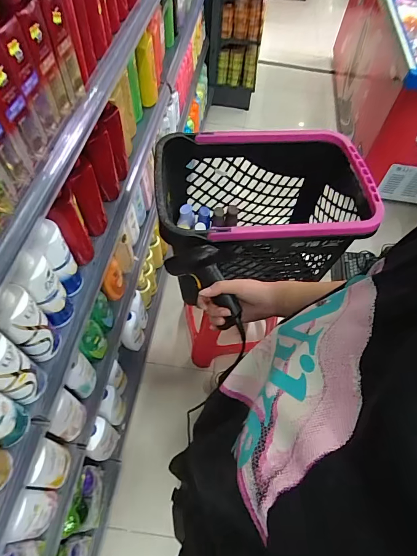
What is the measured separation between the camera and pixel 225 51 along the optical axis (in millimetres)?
2419

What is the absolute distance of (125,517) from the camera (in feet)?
4.02

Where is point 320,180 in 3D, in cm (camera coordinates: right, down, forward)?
(37.1, -32.2, 115.3)

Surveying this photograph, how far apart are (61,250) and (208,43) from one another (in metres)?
2.17

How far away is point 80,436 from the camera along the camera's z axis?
96.1 cm

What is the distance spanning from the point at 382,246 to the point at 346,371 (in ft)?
5.34

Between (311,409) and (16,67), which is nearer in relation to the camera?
(311,409)

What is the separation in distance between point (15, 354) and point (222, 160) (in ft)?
2.51

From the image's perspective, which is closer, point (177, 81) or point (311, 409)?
point (311, 409)

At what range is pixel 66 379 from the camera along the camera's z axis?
2.774ft

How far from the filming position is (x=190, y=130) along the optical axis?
6.494 feet

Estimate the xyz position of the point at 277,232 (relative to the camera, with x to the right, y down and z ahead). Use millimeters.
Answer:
(162, -107, 822)

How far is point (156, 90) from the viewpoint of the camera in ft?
4.02

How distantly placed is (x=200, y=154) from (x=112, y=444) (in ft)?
3.25

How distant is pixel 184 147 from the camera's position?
98.8cm

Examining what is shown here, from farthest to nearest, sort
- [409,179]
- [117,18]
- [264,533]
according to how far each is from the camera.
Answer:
1. [409,179]
2. [117,18]
3. [264,533]

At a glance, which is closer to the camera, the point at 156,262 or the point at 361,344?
the point at 361,344

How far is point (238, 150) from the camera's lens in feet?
3.38

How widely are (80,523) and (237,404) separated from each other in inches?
32.60

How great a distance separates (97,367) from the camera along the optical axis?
1152 millimetres

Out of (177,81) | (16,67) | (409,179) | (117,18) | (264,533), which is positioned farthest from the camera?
(409,179)

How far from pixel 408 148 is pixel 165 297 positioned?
56.86 inches

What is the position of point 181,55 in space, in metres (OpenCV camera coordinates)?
(-0.132, -1.074, 1.685)
